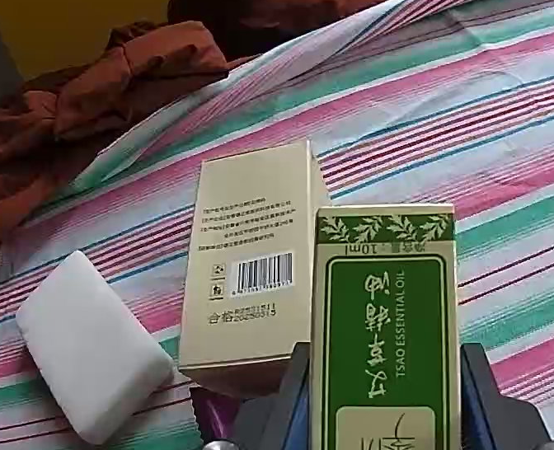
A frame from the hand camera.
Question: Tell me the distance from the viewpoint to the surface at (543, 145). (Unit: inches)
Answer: Looks like 8.9 in.

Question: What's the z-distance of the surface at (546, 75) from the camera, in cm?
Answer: Looks like 25.2 cm.

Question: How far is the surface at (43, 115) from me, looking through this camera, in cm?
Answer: The camera is 33.6 cm from the surface at (43, 115).

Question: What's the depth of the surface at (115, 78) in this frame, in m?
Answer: The camera is 0.311 m from the surface at (115, 78).

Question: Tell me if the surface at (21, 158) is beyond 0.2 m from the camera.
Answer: yes

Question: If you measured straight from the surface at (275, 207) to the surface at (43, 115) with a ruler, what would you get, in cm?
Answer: About 23.5 cm apart.

